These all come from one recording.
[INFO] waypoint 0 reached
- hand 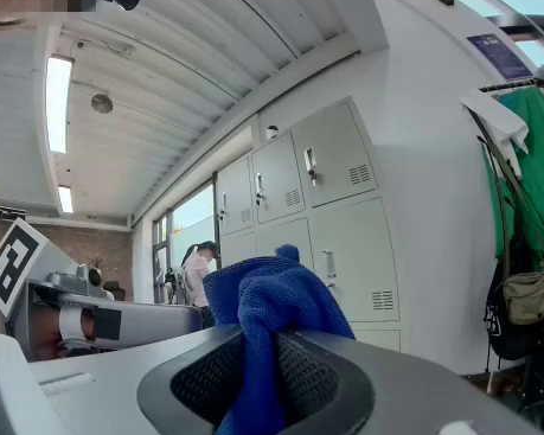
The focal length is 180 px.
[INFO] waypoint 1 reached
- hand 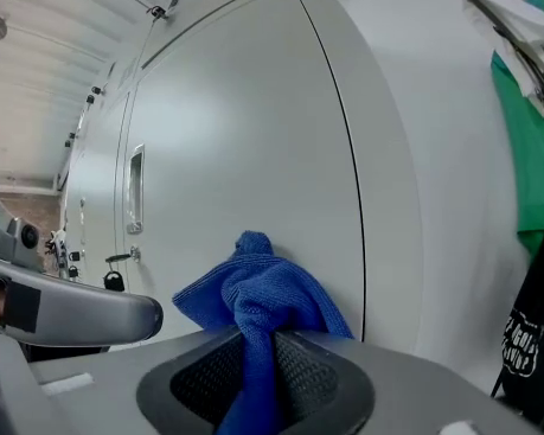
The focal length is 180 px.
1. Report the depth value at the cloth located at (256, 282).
10 cm from the camera.
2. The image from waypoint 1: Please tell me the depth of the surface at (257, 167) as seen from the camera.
It's about 12 cm away.
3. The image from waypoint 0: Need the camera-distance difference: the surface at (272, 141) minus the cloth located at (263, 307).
The gap is 83 cm.
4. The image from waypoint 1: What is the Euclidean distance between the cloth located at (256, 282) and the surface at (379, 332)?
That's roughly 8 cm.
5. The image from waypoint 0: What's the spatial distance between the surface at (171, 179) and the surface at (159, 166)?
Estimated: 28 cm.
